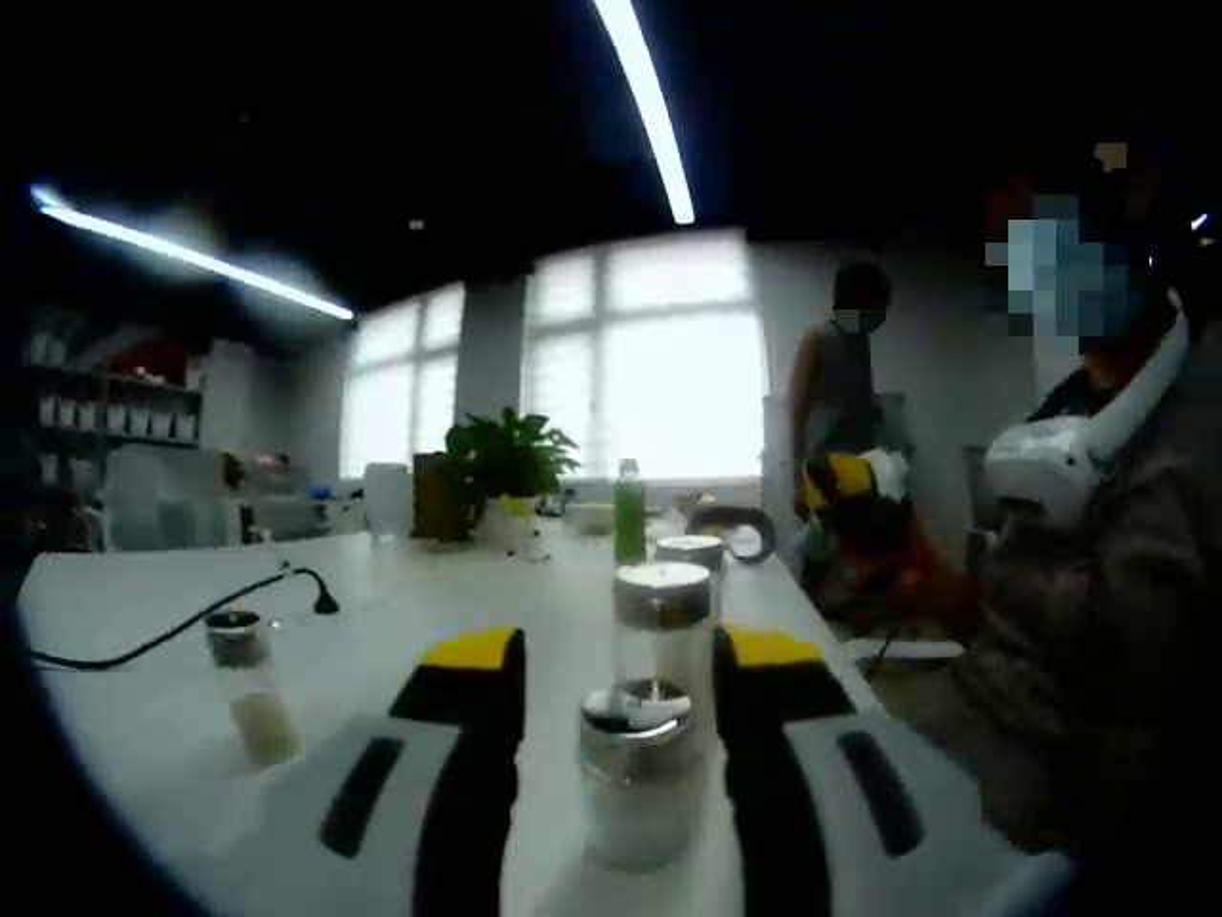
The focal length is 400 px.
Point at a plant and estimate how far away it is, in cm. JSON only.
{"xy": [516, 457], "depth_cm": 100.5}
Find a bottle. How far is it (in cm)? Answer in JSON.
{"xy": [631, 488], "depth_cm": 77.1}
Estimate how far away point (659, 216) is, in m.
2.691
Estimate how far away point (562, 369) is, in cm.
286.9
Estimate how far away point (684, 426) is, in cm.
260.5
